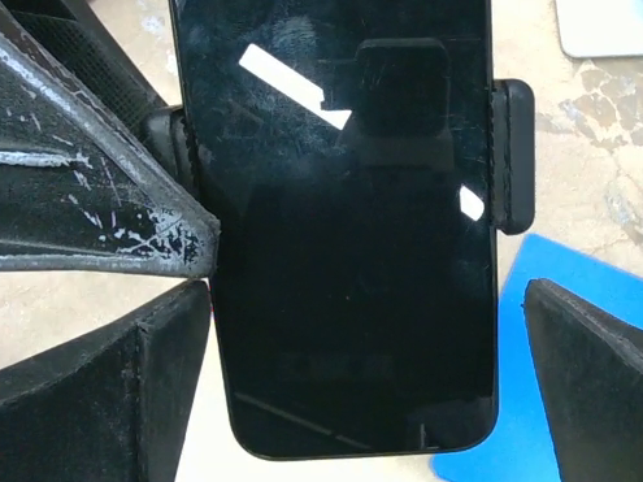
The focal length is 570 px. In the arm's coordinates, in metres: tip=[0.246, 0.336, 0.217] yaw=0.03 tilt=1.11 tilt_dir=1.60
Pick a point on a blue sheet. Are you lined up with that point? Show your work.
Blue sheet: at (505, 469)
Spot straight below the gripper: (366, 290)
Gap right in the picture ≈ 0.080 m
Gap up in the picture ≈ -0.083 m
Picture right, in the arm's axes = (cos(yaw), sin(yaw)) = (cos(0.03), sin(0.03)) = (1.000, 0.030)
Picture up, in the arm's axes = (-sin(yaw), cos(yaw)) = (-0.030, 1.000)
Move = gap right · picture right + gap up · picture up = 0.080 · (1.000, 0.030) + (-0.083) · (-0.030, 1.000) = (0.082, -0.081) m
New position = tip + move = (0.246, 0.336) + (0.082, -0.081) = (0.328, 0.255) m
Distance to move = √(0.082² + (-0.081)²) = 0.115 m
Lined up (within 0.02 m)? 0.115 ≥ 0.02, so no
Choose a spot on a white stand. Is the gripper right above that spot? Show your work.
White stand: at (616, 22)
Spot straight below the gripper: (366, 290)
Gap right in the picture ≈ 0.165 m
Gap up in the picture ≈ 0.204 m
Picture right, in the arm's axes = (cos(yaw), sin(yaw)) = (cos(0.03), sin(0.03)) = (1.000, 0.030)
Picture up, in the arm's axes = (-sin(yaw), cos(yaw)) = (-0.030, 1.000)
Move = gap right · picture right + gap up · picture up = 0.165 · (1.000, 0.030) + 0.204 · (-0.030, 1.000) = (0.159, 0.209) m
New position = tip + move = (0.246, 0.336) + (0.159, 0.209) = (0.405, 0.545) m
Distance to move = √(0.159² + 0.209²) = 0.263 m
Lined up (within 0.02 m)? 0.263 ≥ 0.02, so no
